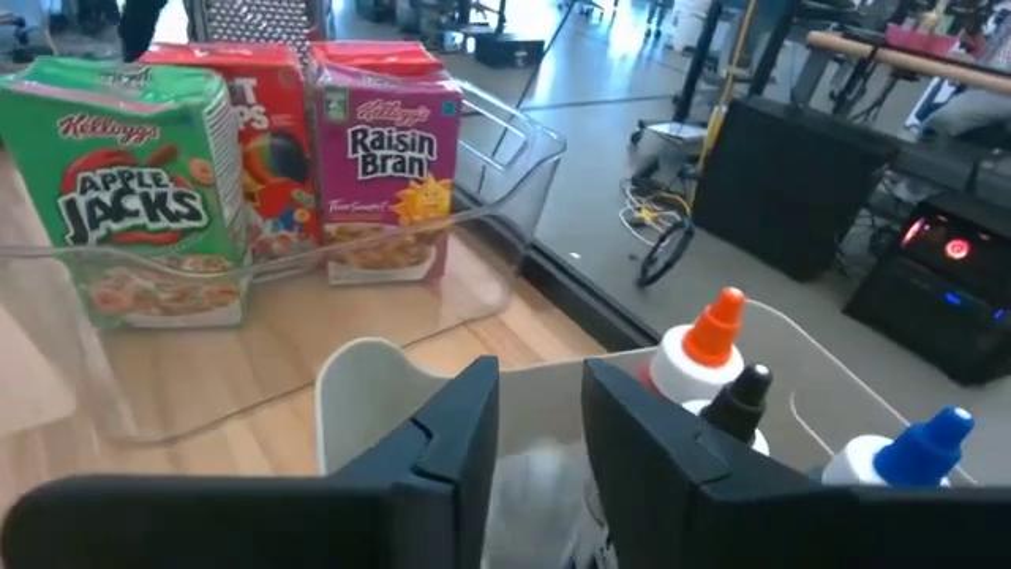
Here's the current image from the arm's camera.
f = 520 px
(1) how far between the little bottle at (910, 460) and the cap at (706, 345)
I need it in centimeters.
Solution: 6.2 centimeters
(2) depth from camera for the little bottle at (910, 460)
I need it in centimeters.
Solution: 14.4 centimeters
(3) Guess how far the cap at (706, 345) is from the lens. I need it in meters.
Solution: 0.170 meters
